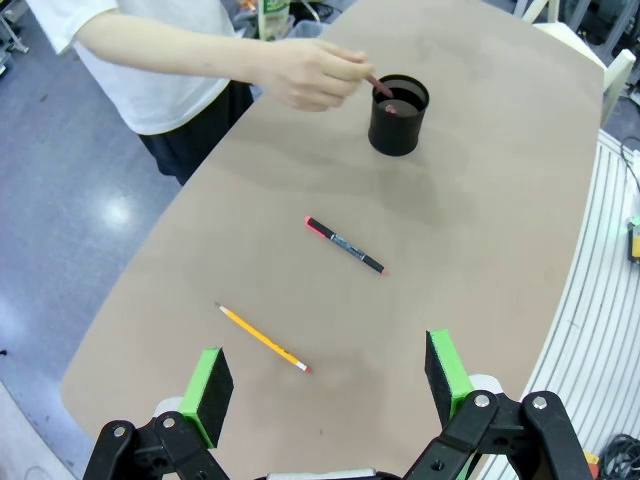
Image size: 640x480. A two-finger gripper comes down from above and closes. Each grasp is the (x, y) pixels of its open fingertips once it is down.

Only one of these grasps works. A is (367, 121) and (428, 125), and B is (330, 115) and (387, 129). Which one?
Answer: A

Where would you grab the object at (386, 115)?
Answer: [[365, 116], [422, 131]]

